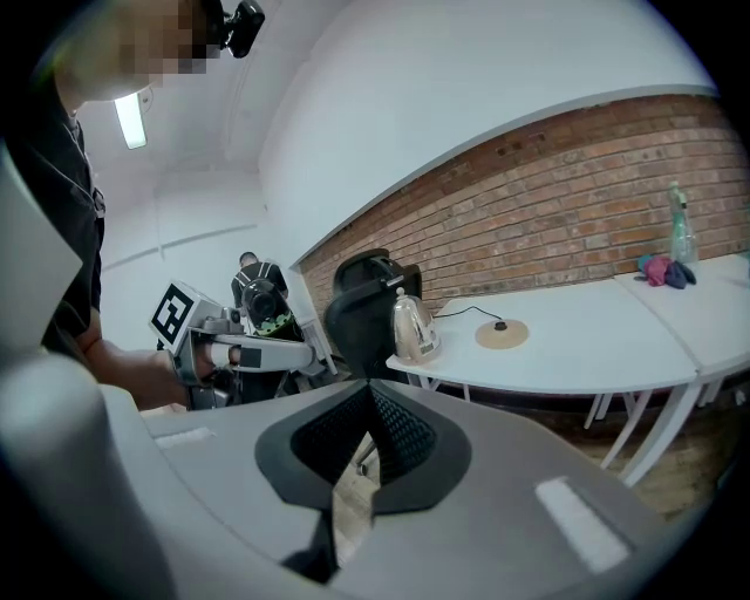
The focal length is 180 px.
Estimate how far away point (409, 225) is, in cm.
102.5
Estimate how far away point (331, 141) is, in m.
1.03
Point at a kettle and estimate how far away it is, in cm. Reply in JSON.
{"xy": [415, 334], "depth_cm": 49.2}
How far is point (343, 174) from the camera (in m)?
1.06
